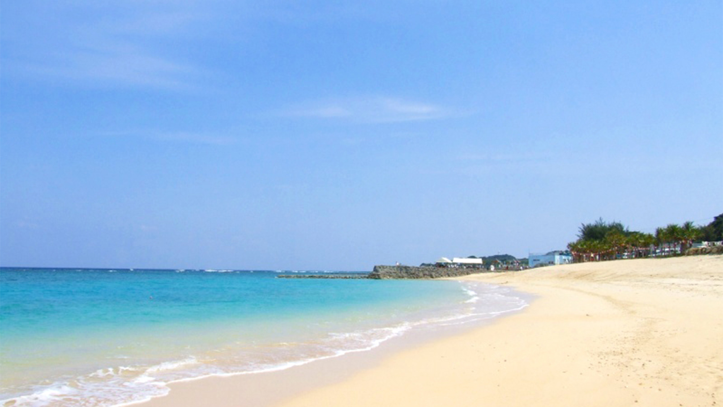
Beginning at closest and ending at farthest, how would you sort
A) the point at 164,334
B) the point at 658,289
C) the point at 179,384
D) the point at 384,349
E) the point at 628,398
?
1. the point at 628,398
2. the point at 179,384
3. the point at 384,349
4. the point at 164,334
5. the point at 658,289

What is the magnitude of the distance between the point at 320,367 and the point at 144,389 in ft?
9.65

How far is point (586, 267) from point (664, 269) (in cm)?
1409

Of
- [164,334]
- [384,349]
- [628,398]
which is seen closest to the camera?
[628,398]

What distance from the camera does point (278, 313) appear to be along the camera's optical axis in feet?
70.6

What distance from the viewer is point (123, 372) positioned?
9070 millimetres

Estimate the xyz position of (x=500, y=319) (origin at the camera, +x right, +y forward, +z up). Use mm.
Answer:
(4265, 16453, -3570)

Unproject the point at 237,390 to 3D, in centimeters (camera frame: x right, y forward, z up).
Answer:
(-178, 768, -269)

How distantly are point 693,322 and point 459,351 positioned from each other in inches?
209

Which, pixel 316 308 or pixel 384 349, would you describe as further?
pixel 316 308

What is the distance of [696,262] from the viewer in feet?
107

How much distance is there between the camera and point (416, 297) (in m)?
31.0

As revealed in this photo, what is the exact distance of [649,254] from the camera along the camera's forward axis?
64.5m

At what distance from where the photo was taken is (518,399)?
21.3 feet

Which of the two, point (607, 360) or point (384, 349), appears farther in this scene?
point (384, 349)

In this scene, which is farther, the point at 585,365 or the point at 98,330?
the point at 98,330

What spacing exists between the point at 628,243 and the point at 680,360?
6387 cm

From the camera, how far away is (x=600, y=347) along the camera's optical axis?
965 cm

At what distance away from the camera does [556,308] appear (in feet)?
64.3

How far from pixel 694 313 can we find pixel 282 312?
577 inches

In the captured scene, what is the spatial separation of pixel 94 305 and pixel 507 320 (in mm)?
20228

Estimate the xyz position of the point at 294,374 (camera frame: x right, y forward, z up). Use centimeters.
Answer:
(-110, 880, -281)

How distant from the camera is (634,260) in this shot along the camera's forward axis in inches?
1832
